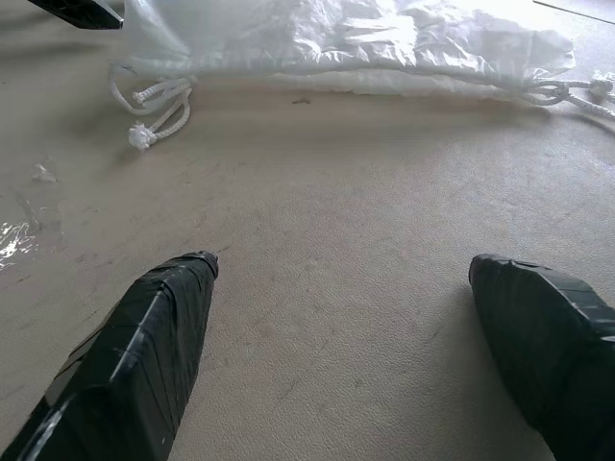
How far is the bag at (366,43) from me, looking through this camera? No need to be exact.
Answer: 16 cm.
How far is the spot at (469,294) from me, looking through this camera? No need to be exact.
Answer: 11 cm.
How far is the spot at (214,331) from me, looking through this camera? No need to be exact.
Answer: 10 cm.
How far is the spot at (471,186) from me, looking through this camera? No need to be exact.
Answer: 14 cm.
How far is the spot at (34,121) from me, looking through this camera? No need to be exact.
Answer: 17 cm.
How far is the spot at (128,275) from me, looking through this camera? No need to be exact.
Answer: 11 cm.
